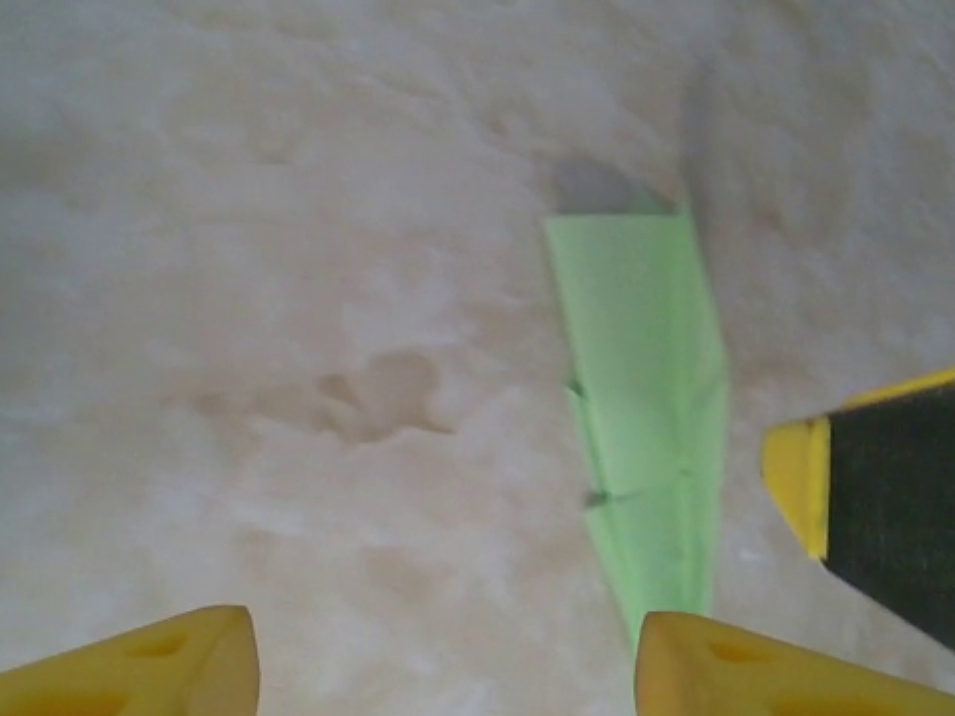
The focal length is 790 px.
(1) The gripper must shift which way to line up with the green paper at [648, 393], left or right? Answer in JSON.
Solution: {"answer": "right"}
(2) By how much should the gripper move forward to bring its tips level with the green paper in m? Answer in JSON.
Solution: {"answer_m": 0.188}
